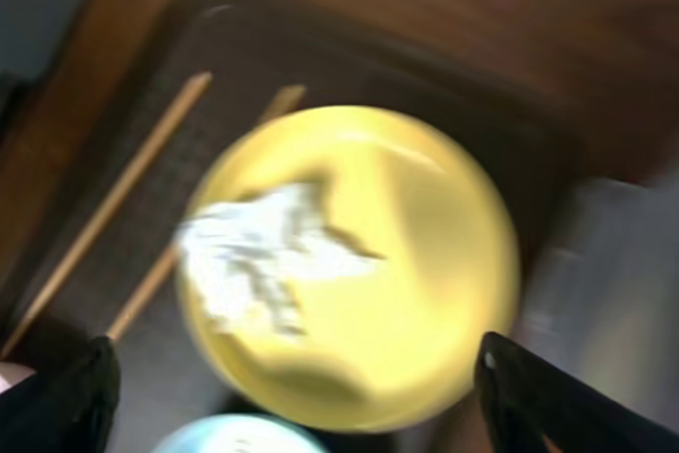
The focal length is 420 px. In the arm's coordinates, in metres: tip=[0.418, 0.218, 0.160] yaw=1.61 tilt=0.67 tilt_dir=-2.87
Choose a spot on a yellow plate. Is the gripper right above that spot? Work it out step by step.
Yellow plate: at (375, 370)
Going straight down, the gripper lands at: (338, 335)
Gap right in the image: about 0.020 m
Gap up in the image: about -0.019 m
Image right, in the arm's axes = (cos(yaw), sin(yaw)) = (cos(1.61), sin(1.61)) = (-0.039, 0.999)
Image up, in the arm's axes = (-sin(yaw), cos(yaw)) = (-0.999, -0.039)
Move = gap right * image right + gap up * image up = 0.020 * (-0.039, 0.999) + (-0.019) * (-0.999, -0.039) = (0.018, 0.021) m
Target = tip + move = (0.418, 0.218) + (0.018, 0.021) = (0.436, 0.239) m
Length of the move = sqrt(0.018^2 + 0.021^2) = 0.028 m
Lined up (within 0.02 m)? 0.028 >= 0.02, so no
